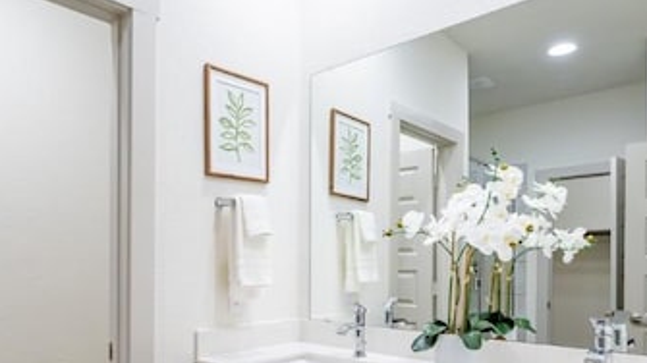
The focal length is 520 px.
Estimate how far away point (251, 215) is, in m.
1.936
